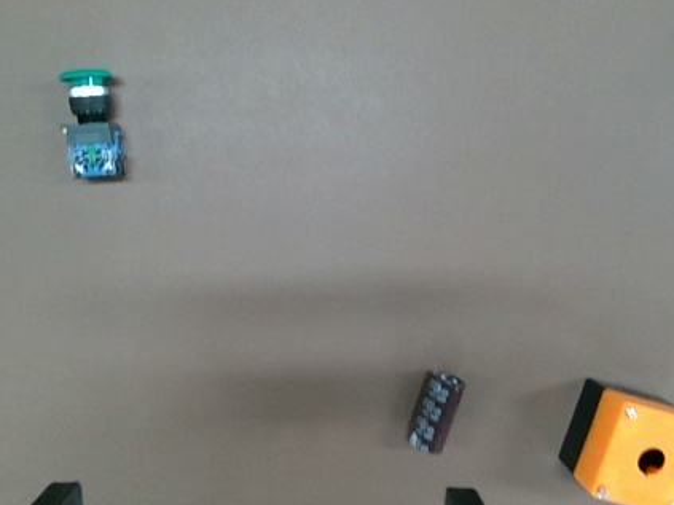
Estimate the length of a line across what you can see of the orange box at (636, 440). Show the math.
Real size ≈ 8.5 cm
Edge pixels: (614, 502), (652, 397)
Apparent size = √((652 - 614)² + (502 - 397)²) = 112 px
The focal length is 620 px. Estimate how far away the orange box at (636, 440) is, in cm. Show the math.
Distance = focal length × real size / apparent size = 620 × 8.5 / 112 = 47.1 cm
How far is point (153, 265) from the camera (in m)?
0.49
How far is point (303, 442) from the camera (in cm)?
51.8
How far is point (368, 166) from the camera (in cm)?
48.5
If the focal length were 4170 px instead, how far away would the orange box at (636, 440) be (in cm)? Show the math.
Distance = focal length × real size / apparent size = 4170 × 8.5 / 112 = 316.5 cm
